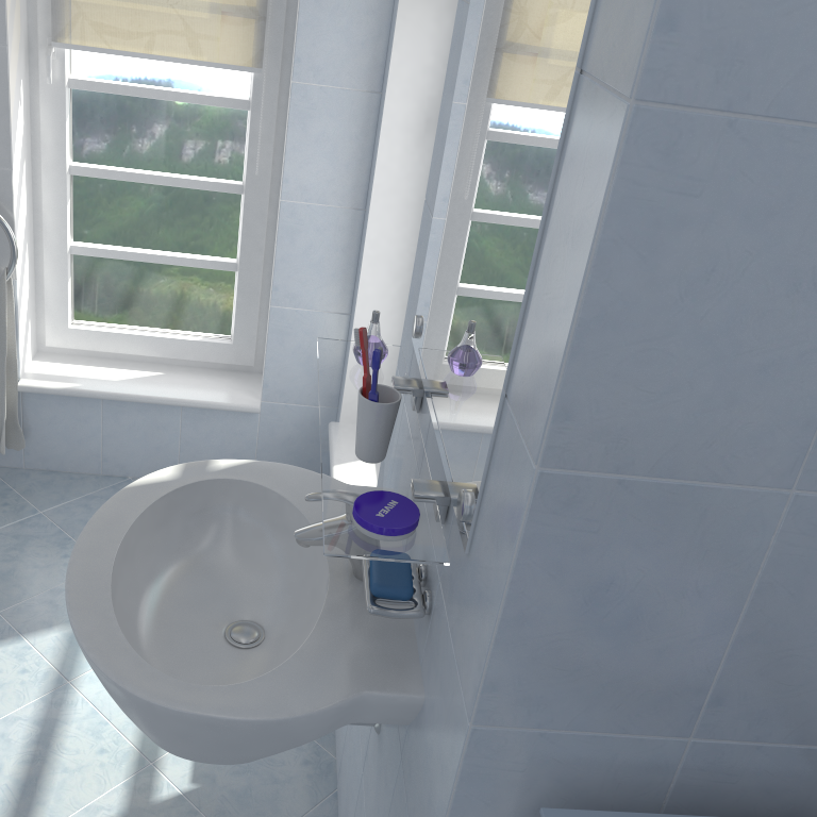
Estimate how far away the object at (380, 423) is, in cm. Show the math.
Edge pixels: (382, 384), (366, 462)
Physical size ≈ 10.9 cm
Apparent size = √((382 - 366)² + (462 - 384)²) = 80 px
Focal length ≈ 940 px
Distance = focal length × physical size / apparent size = 940 × 10.9 / 80 = 128.1 cm
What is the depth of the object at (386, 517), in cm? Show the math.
Edge pixels: (352, 514), (420, 515)
Physical size ≈ 8.3 cm
Apparent size = √((420 - 352)² + (515 - 514)²) = 68 px
Distance = focal length × physical size / apparent size = 940 × 8.3 / 68 = 114.7 cm
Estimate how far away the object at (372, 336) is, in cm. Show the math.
Edge pixels: (379, 311), (358, 364)
Physical size ≈ 9.4 cm
Apparent size = √((379 - 358)² + (364 - 311)²) = 57 px
Distance = focal length × physical size / apparent size = 940 × 9.4 / 57 = 155.0 cm
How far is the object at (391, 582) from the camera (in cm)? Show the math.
Edge pixels: (369, 579), (413, 579)
Physical size ≈ 6.2 cm
Apparent size = 413 - 369 = 44 px
Distance = focal length × physical size / apparent size = 940 × 6.2 / 44 = 132.5 cm
